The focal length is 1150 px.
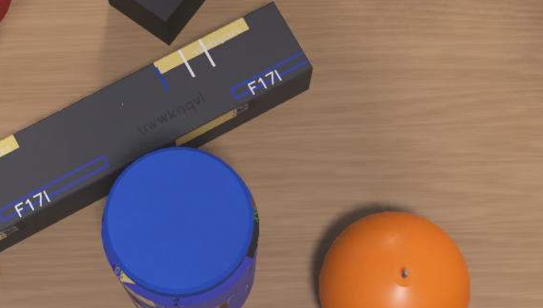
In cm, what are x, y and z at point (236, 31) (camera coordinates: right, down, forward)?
(-1.9, -6.8, 63.7)

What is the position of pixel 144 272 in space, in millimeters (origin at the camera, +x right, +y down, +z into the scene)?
(-56, 52, 502)

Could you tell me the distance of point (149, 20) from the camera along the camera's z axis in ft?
2.150

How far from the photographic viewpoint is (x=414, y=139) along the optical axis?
2.182 ft

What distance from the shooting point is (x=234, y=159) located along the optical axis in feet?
2.161

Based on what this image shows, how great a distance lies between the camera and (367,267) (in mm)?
574

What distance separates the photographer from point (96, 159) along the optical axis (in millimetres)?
616

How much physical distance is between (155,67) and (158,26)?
35mm

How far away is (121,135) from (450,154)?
7.48 inches

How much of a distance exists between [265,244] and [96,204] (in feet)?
0.321

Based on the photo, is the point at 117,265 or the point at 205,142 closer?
the point at 117,265

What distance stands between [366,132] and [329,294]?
11.8cm

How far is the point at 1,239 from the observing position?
24.32 inches

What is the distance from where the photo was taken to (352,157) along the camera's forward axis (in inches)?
26.03

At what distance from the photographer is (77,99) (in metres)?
0.665
